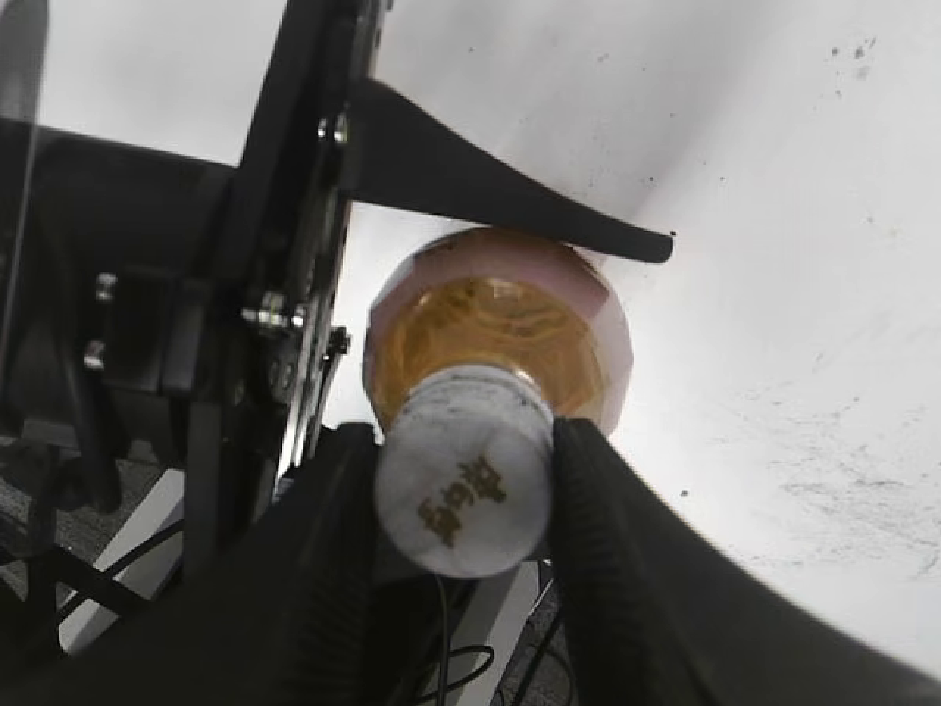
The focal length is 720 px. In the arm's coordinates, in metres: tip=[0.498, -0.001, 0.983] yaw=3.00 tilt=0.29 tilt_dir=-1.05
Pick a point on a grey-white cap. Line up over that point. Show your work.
Grey-white cap: pixel (462, 472)
Where the gripper would land: (467, 477)
Offset right in the picture ≈ 0.001 m
Offset up in the picture ≈ 0.005 m
Picture right, in the arm's axes = (cos(yaw), sin(yaw)) = (cos(3.00), sin(3.00)) = (-0.990, 0.141)
Picture up, in the arm's axes = (-sin(yaw), cos(yaw)) = (-0.141, -0.990)
Move = offset right × picture right + offset up × picture up = 0.001 × (-0.990, 0.141) + 0.005 × (-0.141, -0.990) = (-0.002, -0.005) m
New position = tip + move = (0.498, -0.001) + (-0.002, -0.005) = (0.496, -0.006) m
Distance to move = √((-0.002)² + (-0.005)²) = 0.005 m
Lined up already (within 0.02 m)? 0.005 < 0.02, so yes
